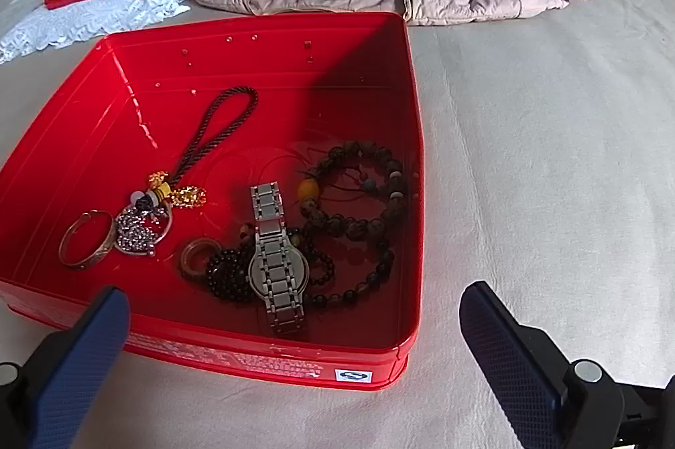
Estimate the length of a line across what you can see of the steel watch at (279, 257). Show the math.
True span ≈ 2.7 cm
Endpoints: (251, 257), (303, 257)
Span in pixels = 303 - 251 = 52 px
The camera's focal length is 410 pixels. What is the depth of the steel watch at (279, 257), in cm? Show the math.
Distance from the camera = focal length · true span / span in pixels = 410 · 2.7 / 52 = 21.3 cm
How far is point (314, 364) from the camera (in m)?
0.144
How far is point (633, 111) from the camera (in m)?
0.264
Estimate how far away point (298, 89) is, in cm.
33.2
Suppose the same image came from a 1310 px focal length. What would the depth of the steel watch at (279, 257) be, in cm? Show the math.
Distance from the camera = focal length · true span / span in pixels = 1310 · 2.7 / 52 = 68.0 cm
